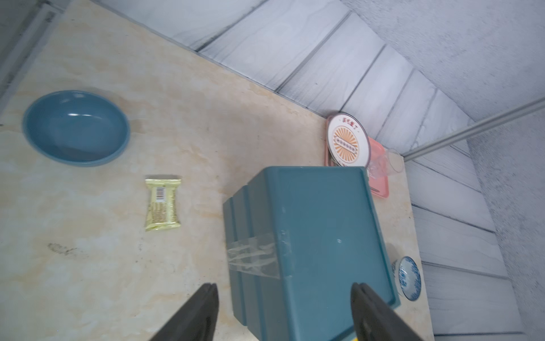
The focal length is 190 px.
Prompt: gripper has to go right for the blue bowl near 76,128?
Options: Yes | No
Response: No

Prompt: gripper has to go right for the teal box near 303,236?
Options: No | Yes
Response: Yes

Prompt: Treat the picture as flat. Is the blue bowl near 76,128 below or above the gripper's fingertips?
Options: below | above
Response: above

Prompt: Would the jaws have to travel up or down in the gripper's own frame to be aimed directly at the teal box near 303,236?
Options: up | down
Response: down

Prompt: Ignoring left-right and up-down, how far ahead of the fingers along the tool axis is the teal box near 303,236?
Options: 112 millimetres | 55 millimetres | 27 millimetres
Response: 112 millimetres

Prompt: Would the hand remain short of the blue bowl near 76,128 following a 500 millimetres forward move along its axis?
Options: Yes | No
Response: No

